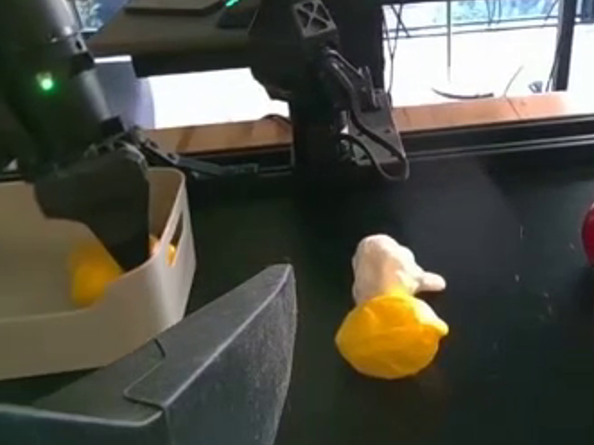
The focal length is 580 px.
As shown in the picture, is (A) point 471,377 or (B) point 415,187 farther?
(B) point 415,187

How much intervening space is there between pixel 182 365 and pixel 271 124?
675mm

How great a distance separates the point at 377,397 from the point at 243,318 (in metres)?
0.310

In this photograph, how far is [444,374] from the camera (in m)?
0.376

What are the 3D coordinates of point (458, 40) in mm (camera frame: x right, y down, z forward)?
(981, -1111, 3387)

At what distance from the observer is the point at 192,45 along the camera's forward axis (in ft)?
2.862

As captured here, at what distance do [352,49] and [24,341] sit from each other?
61.3 cm

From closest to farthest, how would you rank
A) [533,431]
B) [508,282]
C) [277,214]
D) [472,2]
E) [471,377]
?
1. [533,431]
2. [471,377]
3. [508,282]
4. [277,214]
5. [472,2]

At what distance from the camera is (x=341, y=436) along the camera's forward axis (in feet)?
1.159

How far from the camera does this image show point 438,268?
18.30 inches

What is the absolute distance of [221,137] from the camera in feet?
2.343

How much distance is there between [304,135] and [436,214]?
151mm

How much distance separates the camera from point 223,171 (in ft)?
1.968

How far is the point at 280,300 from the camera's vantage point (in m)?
0.095

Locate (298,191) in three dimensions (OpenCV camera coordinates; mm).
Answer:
(4, -32, 594)

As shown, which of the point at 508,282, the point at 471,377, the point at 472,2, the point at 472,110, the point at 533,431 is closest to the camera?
the point at 533,431

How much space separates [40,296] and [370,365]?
27.9 centimetres

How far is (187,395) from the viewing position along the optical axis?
66 mm

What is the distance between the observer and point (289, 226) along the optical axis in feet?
1.791

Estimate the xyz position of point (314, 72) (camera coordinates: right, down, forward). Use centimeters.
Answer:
(1.7, -13.4, 51.8)

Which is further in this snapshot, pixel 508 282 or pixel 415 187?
pixel 415 187

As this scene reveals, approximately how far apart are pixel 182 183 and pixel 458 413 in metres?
0.258

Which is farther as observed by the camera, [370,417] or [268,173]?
[268,173]
